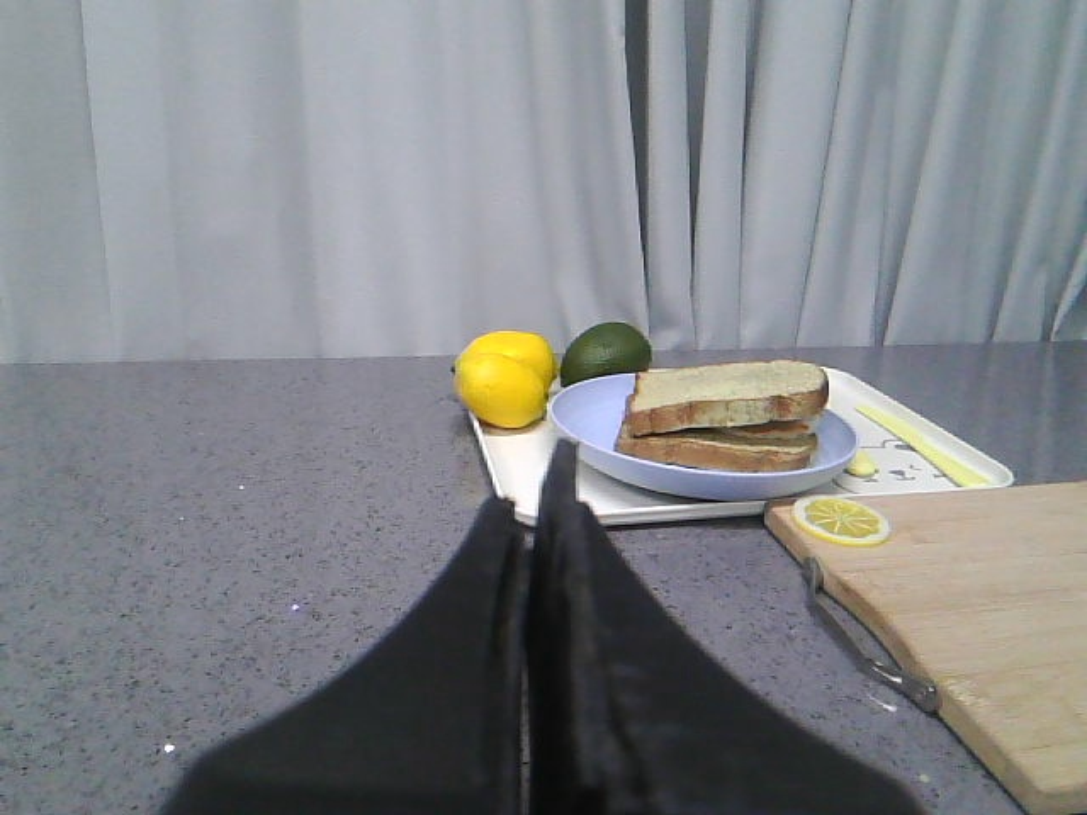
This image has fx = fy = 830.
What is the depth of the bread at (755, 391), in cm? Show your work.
True size ≈ 13.9 cm
Opposite edges: (627, 404), (828, 384)
Size in pixels = sqrt((828 - 627)^2 + (404 - 384)^2) = 202 px
Depth = focal length * true size / size in pixels = 830 * 13.9 / 202 = 57.1 cm
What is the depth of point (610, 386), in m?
0.69
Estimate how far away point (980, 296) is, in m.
0.97
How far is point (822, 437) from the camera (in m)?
0.62
